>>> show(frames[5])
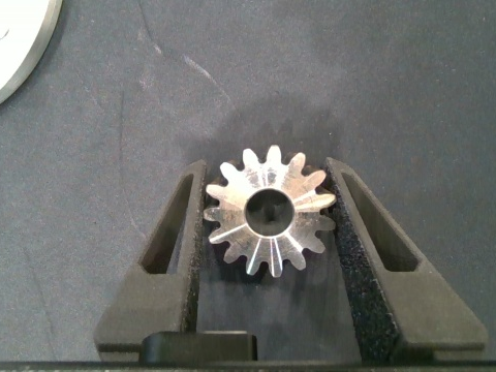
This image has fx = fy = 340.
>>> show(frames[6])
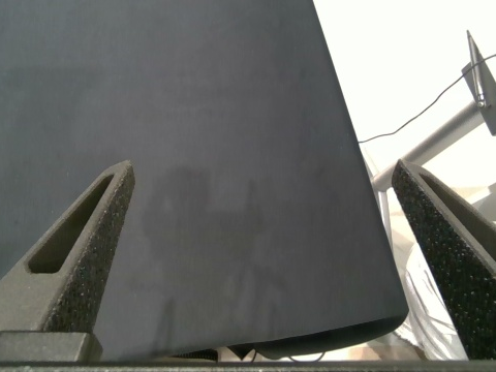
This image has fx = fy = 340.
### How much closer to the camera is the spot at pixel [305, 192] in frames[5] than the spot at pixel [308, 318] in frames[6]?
23.3 centimeters

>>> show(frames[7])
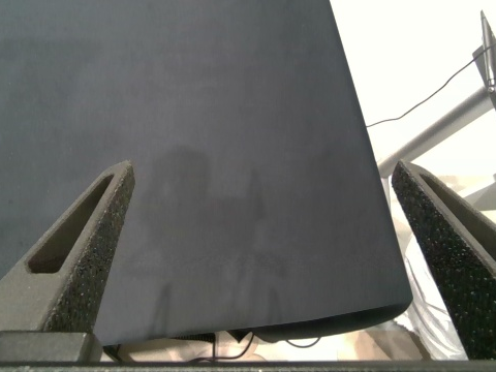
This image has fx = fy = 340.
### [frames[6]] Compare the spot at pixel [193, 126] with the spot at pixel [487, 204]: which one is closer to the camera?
The spot at pixel [193, 126]

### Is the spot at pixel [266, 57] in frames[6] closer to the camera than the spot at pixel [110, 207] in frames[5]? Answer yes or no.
No

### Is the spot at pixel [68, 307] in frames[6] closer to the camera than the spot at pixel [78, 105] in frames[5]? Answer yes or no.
Yes

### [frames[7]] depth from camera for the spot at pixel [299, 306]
33.3 centimeters

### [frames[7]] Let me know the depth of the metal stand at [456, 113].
66.0 centimeters

